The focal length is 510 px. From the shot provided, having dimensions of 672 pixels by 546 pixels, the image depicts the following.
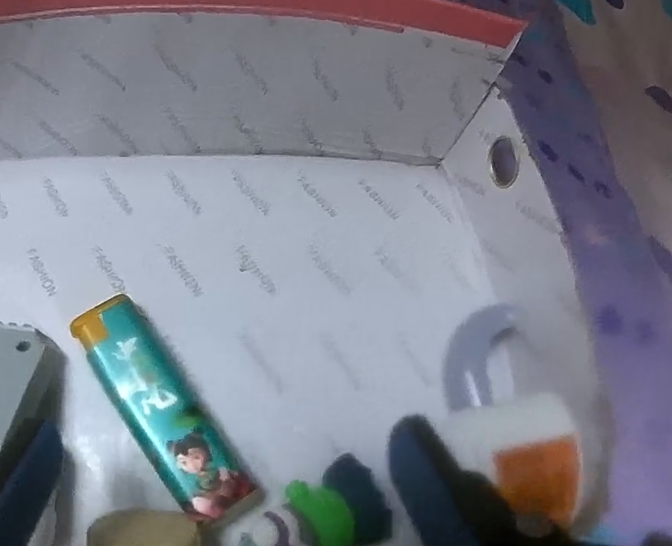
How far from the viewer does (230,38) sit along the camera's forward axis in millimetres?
154

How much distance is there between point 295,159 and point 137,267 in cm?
8.2

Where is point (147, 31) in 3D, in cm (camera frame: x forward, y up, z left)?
(14.6, 8.1, 5.8)

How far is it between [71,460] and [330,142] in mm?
154

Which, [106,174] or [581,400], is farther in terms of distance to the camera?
[106,174]

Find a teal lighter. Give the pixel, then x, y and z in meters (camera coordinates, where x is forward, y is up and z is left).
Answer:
[165,401], at (0.141, -0.038, 0.049)

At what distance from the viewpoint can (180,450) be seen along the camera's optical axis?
0.443 ft

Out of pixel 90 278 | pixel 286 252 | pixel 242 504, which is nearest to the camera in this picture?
pixel 242 504

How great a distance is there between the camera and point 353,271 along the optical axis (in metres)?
0.189

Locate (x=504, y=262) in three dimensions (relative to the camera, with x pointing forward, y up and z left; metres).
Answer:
(0.186, 0.004, -0.065)

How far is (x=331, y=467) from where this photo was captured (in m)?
0.140

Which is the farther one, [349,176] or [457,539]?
[349,176]

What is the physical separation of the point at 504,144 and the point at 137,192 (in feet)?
0.471

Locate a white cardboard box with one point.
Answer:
(144, 96)

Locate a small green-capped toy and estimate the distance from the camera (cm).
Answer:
(297, 529), 12.0 cm

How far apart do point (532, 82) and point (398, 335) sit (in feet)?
0.605

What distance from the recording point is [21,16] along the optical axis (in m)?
0.128

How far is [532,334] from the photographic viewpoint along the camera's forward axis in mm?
166

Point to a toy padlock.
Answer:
[516, 418]

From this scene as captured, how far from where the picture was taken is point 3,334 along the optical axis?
137 millimetres

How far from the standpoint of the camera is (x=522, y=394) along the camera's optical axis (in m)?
0.164
